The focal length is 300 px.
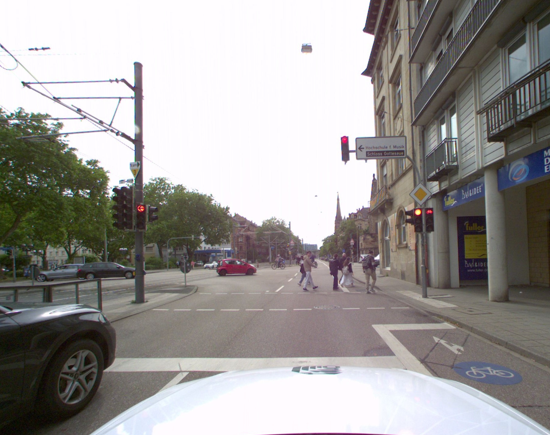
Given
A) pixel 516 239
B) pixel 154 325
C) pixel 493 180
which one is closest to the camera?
pixel 154 325

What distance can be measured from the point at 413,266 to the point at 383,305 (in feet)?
21.5

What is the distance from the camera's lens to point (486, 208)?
320 inches

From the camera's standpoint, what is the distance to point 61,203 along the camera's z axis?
33.3m

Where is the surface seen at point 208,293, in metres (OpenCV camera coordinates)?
(-2.77, 3.23, 12.77)

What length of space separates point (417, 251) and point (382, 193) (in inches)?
238

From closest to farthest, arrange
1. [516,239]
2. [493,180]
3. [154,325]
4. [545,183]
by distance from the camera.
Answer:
[154,325], [493,180], [545,183], [516,239]

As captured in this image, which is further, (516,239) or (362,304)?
(516,239)

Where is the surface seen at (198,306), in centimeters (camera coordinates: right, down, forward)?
(-231, 272, 915)

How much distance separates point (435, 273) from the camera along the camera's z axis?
11524mm

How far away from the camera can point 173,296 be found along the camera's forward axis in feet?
38.2

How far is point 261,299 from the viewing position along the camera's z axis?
10.3 m

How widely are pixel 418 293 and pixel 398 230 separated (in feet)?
20.5

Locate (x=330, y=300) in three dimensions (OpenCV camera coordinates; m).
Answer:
(1.88, 2.77, 9.54)

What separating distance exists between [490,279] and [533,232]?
528cm

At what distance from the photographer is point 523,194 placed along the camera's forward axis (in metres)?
11.3

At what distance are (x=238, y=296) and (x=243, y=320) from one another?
175 inches

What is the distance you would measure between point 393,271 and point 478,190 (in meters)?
9.17

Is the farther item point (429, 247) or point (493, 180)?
point (429, 247)

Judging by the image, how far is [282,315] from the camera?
7.31 meters

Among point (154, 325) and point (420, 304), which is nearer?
point (154, 325)

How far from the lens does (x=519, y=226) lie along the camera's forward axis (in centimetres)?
1120

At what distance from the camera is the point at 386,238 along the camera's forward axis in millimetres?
19599
